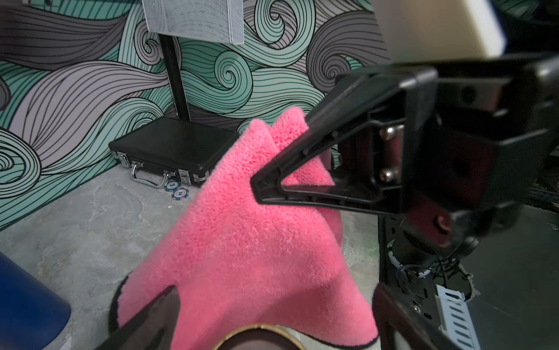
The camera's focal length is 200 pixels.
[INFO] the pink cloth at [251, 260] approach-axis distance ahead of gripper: 2.1 cm.
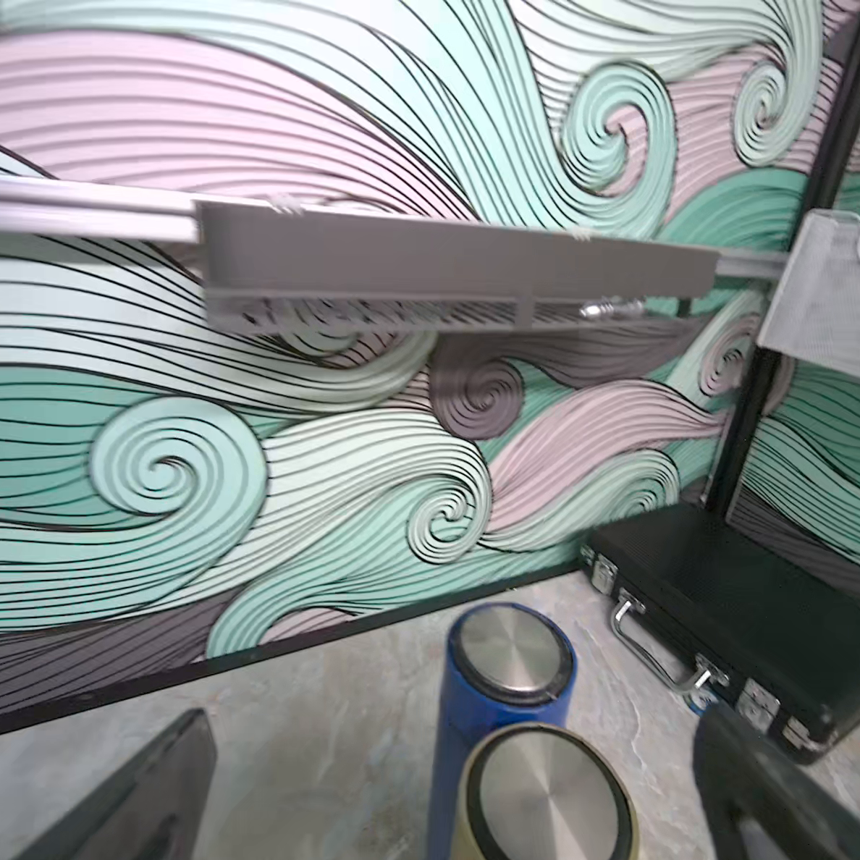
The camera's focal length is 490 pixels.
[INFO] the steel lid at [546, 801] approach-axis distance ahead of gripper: 3.9 cm.
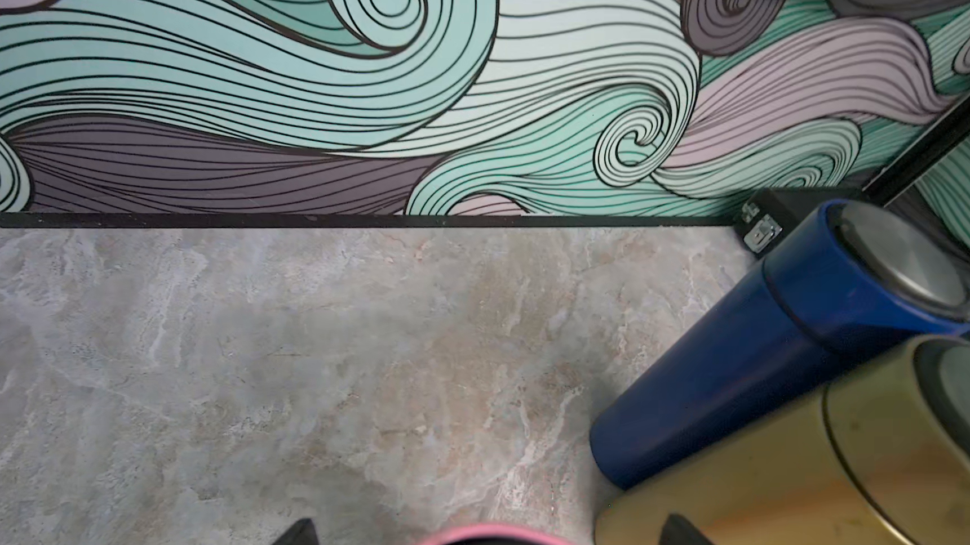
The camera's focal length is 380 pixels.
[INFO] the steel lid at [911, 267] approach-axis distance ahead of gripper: 7.0 cm.
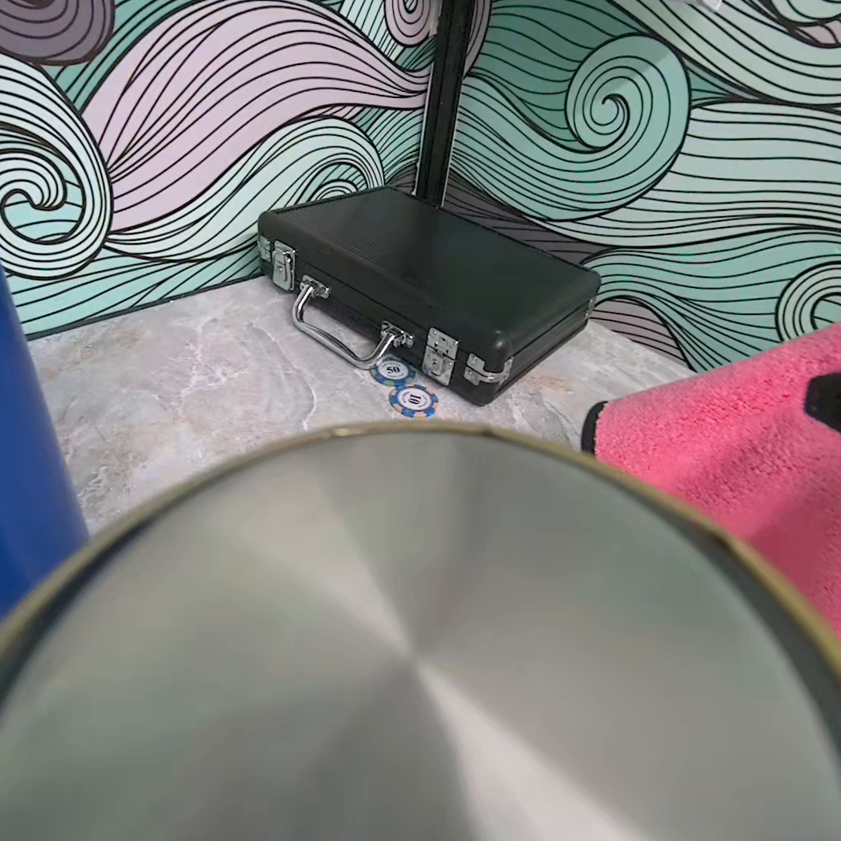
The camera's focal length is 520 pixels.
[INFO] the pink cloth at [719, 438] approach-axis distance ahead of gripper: 15.0 cm.
